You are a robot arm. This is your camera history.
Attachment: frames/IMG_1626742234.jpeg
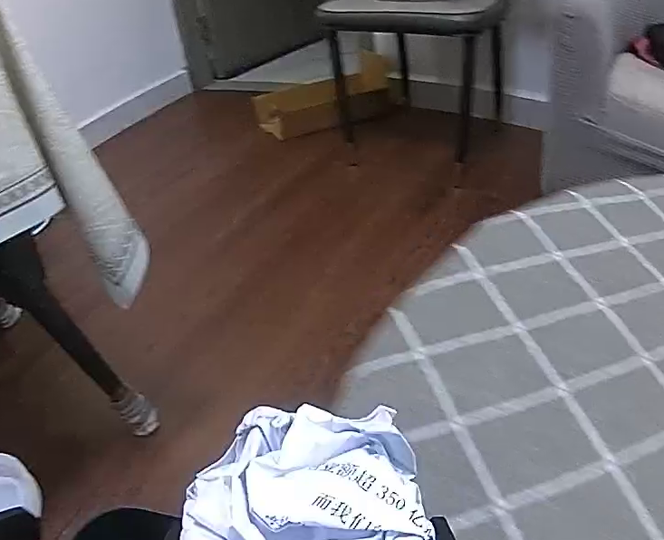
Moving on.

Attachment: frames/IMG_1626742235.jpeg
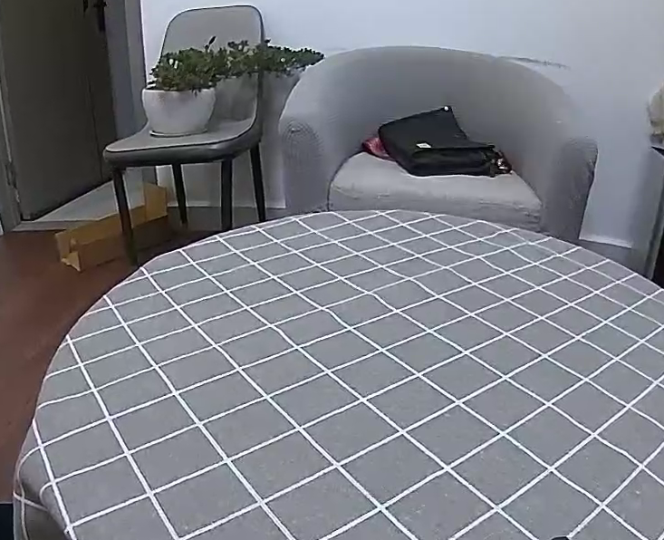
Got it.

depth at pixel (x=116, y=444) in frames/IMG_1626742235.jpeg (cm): 25.4
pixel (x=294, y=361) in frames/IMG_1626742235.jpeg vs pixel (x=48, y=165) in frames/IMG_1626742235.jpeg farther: pixel (x=48, y=165) in frames/IMG_1626742235.jpeg
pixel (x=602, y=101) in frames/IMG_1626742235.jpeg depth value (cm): 158.5
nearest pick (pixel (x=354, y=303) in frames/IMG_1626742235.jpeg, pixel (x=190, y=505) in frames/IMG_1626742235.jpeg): pixel (x=190, y=505) in frames/IMG_1626742235.jpeg
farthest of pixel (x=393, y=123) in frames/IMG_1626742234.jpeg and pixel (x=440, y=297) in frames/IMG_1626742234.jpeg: pixel (x=393, y=123) in frames/IMG_1626742234.jpeg
